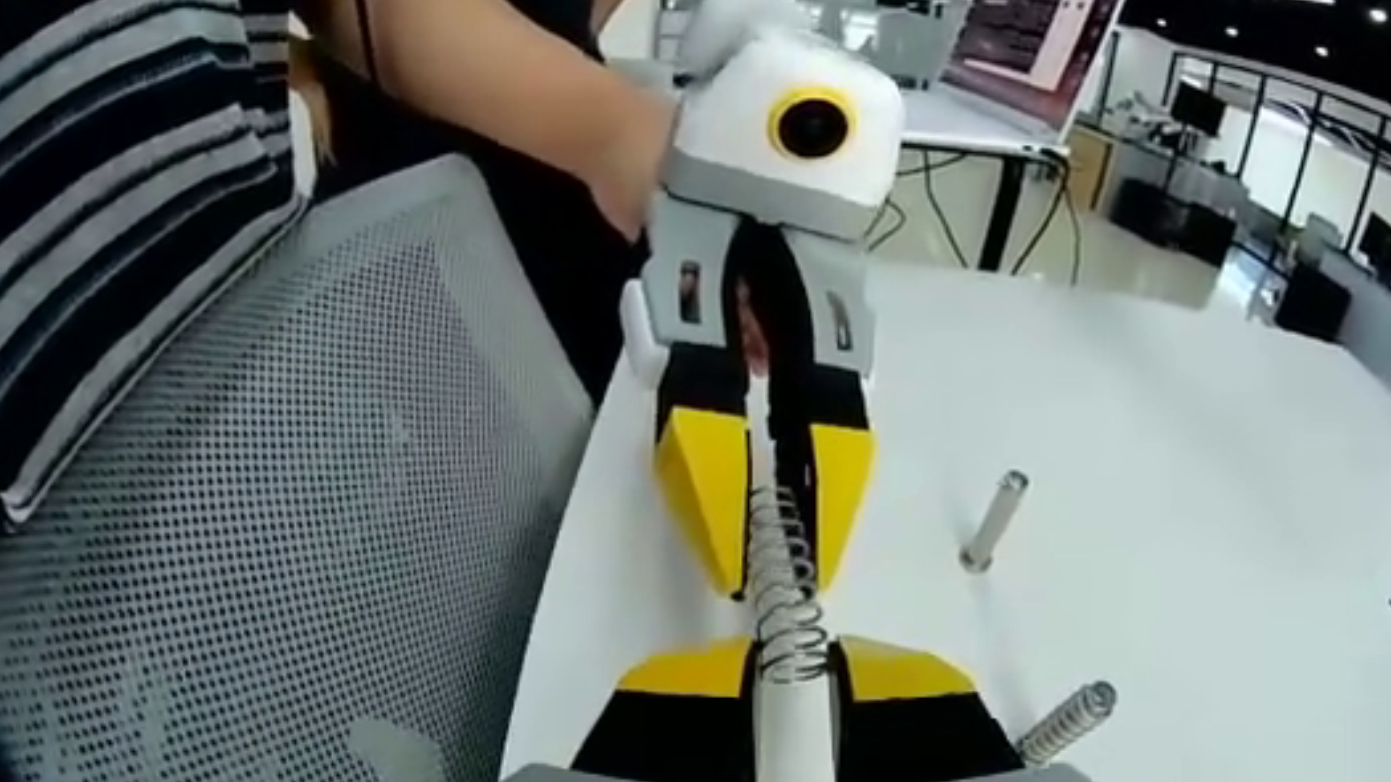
Could you tell me the width of the coil spring at x=790, y=629?
0.7 inches.
Tell me which of the laptop at x=1002, y=96 and the coil spring at x=790, y=629 sits nearer to the lens.
(A) the coil spring
(B) the laptop
A
